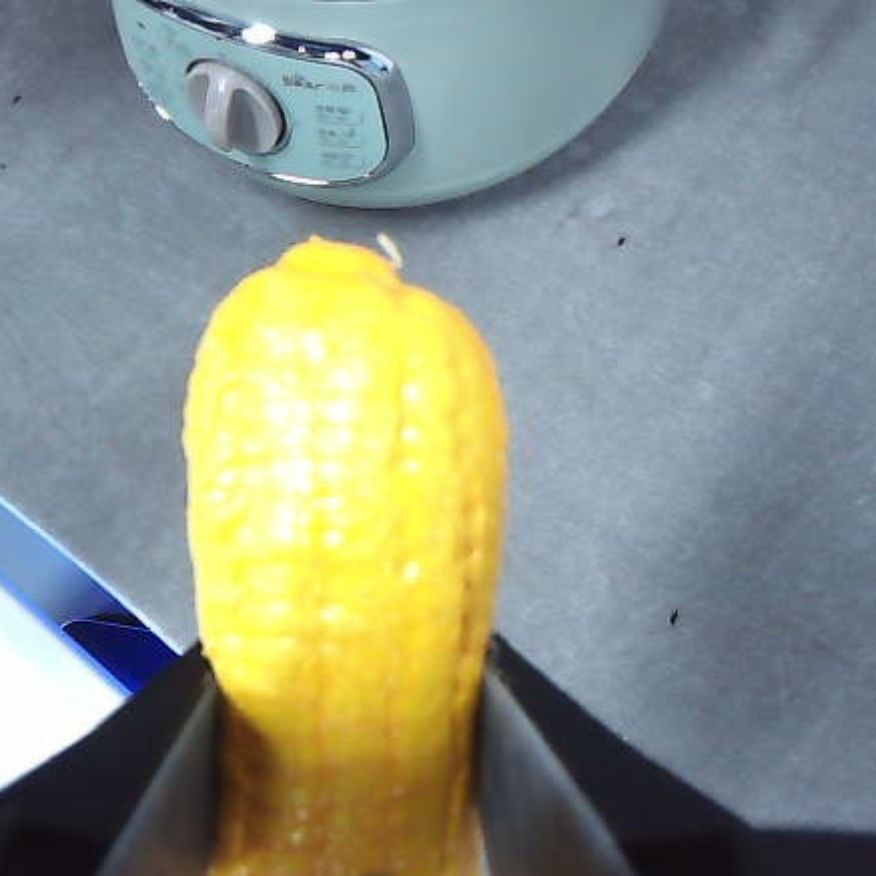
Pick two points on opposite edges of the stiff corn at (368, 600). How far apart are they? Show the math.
Actual size ≈ 3.7 cm
Edge pixels: (197, 600), (494, 600)
Size in the image = 494 - 197 = 297 px
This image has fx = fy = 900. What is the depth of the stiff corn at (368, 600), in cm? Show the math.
Distance = focal length × actual size / size in the image = 900 × 3.7 / 297 = 11.2 cm
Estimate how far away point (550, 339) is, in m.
0.391
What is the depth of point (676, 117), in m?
0.416
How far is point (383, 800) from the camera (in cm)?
10.9
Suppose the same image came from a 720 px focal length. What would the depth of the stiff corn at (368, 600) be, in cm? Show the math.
Distance = focal length × actual size / size in the image = 720 × 3.7 / 297 = 9.0 cm
